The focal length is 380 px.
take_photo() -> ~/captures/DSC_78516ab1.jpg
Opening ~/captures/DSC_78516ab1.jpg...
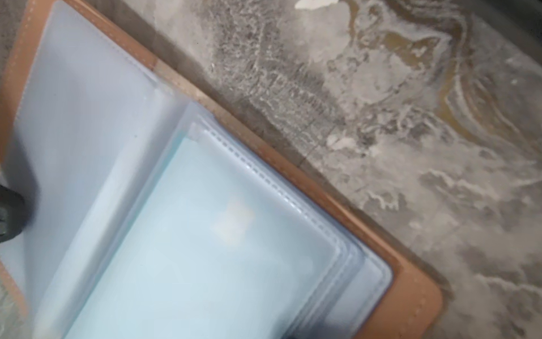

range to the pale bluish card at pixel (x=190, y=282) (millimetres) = 110
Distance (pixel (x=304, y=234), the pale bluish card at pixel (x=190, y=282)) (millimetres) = 36
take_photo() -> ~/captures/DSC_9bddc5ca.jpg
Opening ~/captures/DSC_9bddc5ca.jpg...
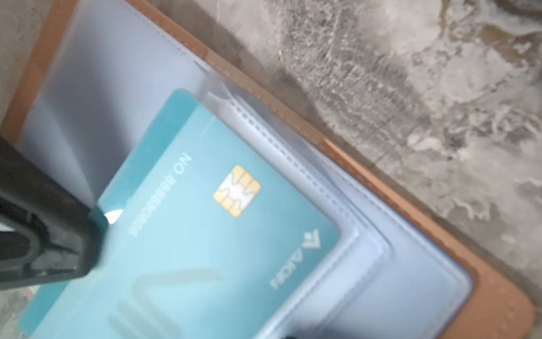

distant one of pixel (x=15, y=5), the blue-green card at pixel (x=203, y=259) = pixel (x=15, y=5)
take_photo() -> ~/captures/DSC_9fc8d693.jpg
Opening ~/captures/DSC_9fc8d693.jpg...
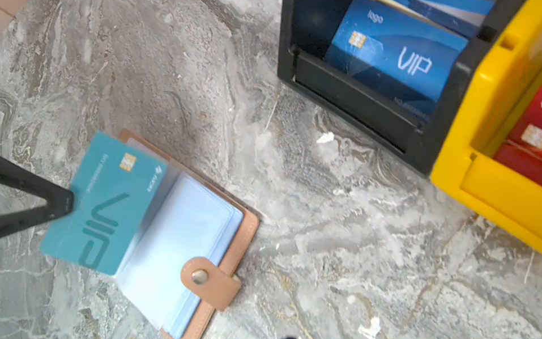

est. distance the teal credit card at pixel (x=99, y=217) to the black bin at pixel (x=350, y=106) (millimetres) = 187
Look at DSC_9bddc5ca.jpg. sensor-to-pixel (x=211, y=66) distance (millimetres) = 112
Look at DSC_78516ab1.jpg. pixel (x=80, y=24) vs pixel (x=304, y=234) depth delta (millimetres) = 32
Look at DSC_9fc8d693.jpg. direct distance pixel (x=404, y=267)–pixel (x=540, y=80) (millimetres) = 128
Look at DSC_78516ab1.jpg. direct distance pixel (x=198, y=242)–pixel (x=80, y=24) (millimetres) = 84
